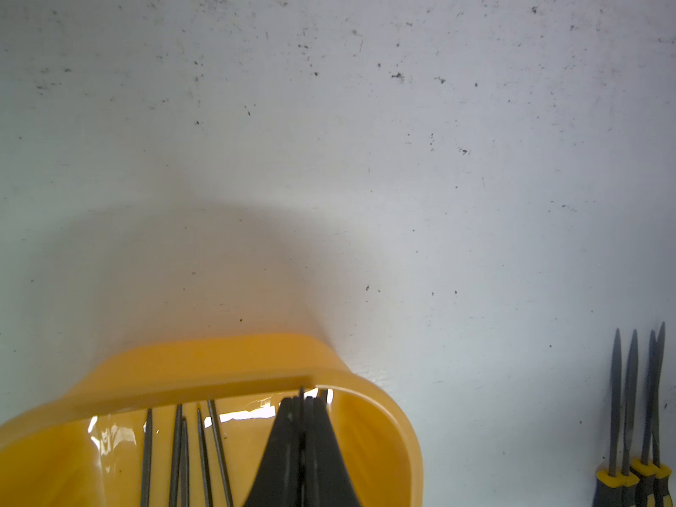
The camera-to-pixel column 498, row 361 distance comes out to 216 millimeters.
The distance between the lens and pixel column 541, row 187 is 205 millimeters.
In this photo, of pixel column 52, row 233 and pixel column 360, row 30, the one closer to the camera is pixel column 52, row 233.
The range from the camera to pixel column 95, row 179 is 123 millimeters.
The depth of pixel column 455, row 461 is 217 millimeters.
